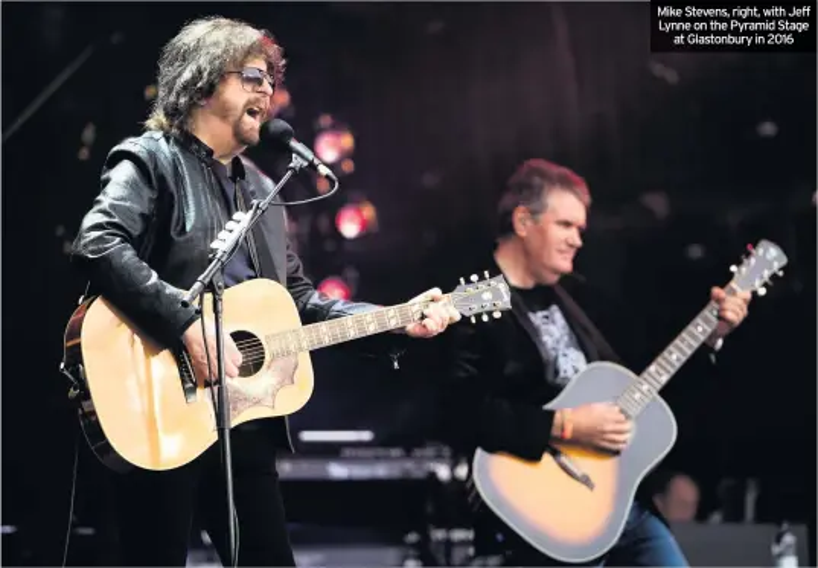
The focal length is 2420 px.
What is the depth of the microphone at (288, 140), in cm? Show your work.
Edge pixels: (261, 133), (337, 178)
Physical span parallel to the image plane ≈ 25.6 cm
Span in the image = √((337 - 261)² + (178 - 133)²) = 88 px
Depth = focal length × physical span / span in the image = 2420 × 25.6 / 88 = 704.0 cm
